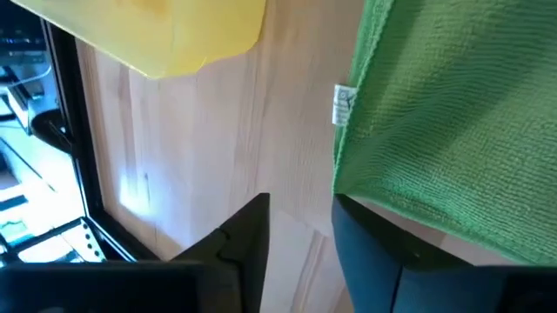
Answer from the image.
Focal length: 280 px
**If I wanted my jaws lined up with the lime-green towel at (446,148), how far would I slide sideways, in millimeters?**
The side offset from the fingertips to the lime-green towel at (446,148) works out to 63 mm right.

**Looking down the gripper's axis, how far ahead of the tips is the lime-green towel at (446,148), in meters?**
Ignoring sideways offset, the lime-green towel at (446,148) is ahead of the fingertips along the gripper's axis by 0.023 m.

